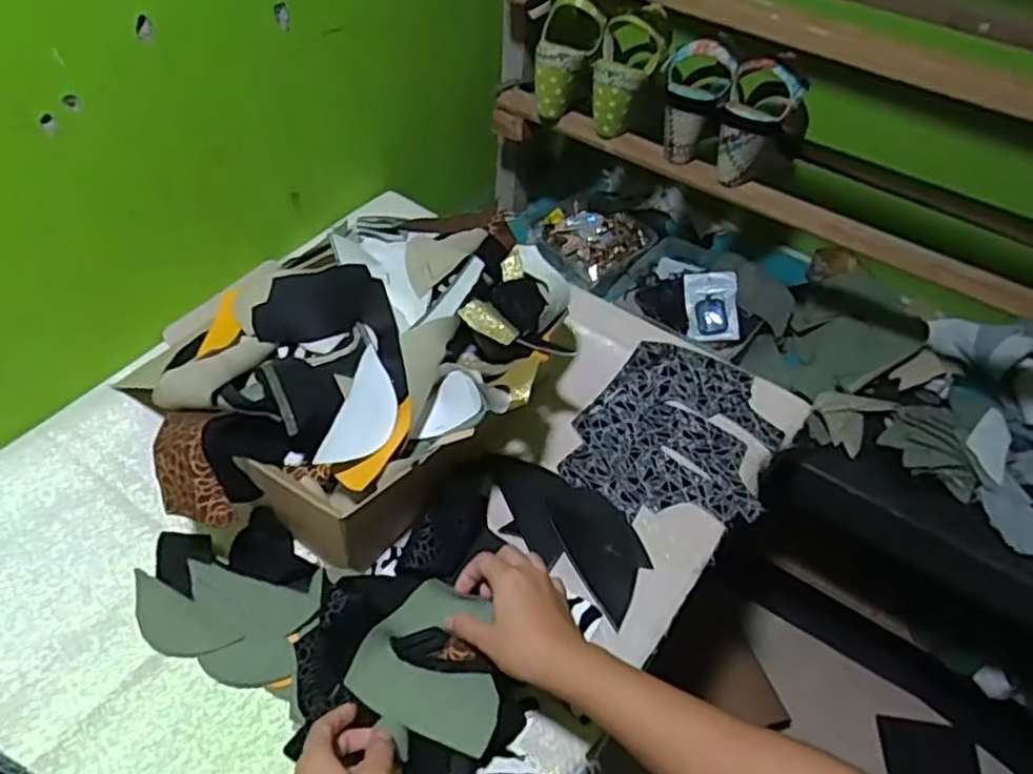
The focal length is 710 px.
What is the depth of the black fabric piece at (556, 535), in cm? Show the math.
Edges: (490, 460), (635, 585)
Actual size across the line of sight ≈ 18.5 cm
Apparent size = sqrt((635 - 490)^2 + (585 - 460)^2) = 191 px
Distance = focal length * actual size / apparent size = 710 * 18.5 / 191 = 68.8 cm
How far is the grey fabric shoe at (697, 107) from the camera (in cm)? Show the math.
Edges: (720, 42), (664, 156)
Actual size across the line of sight ≈ 15.0 cm
Apparent size = sqrt((720 - 664)^2 + (156 - 42)^2) = 127 px
Distance = focal length * actual size / apparent size = 710 * 15.0 / 127 = 83.9 cm
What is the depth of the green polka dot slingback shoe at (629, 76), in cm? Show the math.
Edges: (645, 19), (596, 133)
Actual size across the line of sight ≈ 15.3 cm
Apparent size = sqrt((645 - 596)^2 + (133 - 19)^2) = 124 px
Distance = focal length * actual size / apparent size = 710 * 15.3 / 124 = 87.6 cm
